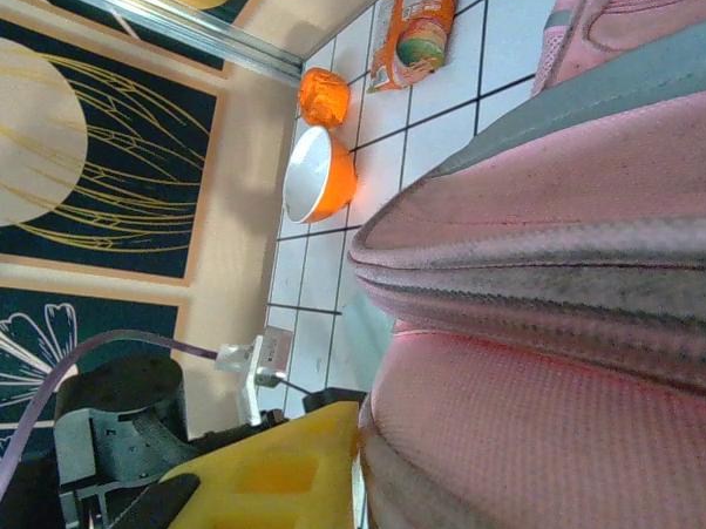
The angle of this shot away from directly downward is 59°.
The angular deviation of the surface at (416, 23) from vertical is 80°.
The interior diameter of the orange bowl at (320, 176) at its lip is 107 mm.
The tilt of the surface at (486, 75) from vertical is 90°.
